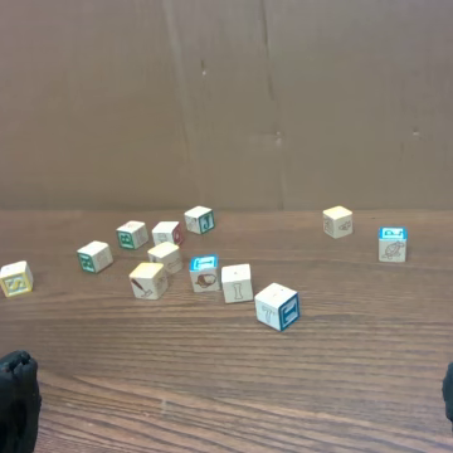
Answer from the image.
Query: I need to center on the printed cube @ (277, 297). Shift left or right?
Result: right
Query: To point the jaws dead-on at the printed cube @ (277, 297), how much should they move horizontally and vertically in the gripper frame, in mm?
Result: right 24, down 154
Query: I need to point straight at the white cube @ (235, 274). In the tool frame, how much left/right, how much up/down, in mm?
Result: left 18, down 159
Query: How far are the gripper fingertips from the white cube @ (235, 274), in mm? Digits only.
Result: 343
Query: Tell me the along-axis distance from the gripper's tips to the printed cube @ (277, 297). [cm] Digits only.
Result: 25.5
